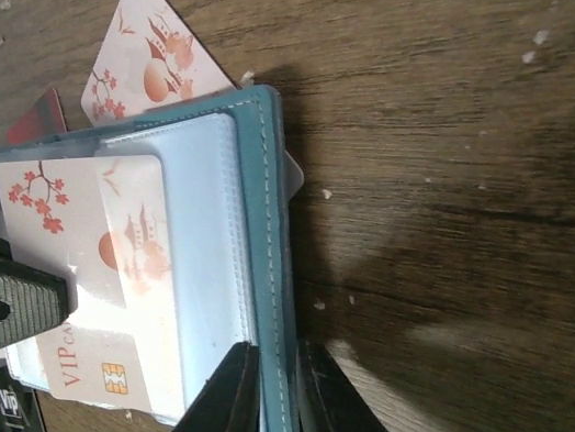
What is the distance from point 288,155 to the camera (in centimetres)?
10.2

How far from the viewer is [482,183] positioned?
79mm

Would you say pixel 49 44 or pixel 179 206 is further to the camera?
pixel 49 44

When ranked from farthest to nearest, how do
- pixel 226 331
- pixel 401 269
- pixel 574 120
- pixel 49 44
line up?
pixel 49 44, pixel 226 331, pixel 401 269, pixel 574 120

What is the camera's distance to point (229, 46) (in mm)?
108

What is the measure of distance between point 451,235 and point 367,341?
0.104 feet

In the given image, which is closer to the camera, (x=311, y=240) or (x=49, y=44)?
(x=311, y=240)

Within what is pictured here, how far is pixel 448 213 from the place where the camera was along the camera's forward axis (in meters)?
0.084

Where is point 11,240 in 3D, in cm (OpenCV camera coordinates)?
(-9.3, 0.8, 13.9)

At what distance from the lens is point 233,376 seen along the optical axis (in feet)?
0.246

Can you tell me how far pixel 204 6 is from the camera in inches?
4.38

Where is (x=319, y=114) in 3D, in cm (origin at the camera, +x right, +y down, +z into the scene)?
(0.7, -2.3, 9.6)

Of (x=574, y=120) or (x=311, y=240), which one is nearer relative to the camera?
(x=574, y=120)

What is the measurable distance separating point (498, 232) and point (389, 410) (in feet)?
0.158

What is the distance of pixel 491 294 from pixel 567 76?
39 mm

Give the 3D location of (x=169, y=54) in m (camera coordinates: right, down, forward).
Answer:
(-0.034, -0.047, 0.121)

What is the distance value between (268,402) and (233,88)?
80 millimetres

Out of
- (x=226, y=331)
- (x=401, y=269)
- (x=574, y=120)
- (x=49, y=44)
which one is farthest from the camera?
(x=49, y=44)

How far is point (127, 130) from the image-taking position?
12.6 centimetres

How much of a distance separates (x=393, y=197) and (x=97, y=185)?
0.087 m

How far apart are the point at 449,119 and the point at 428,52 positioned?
13mm

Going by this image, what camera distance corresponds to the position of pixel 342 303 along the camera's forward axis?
0.331ft

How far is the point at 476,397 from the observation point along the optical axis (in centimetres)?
8.6
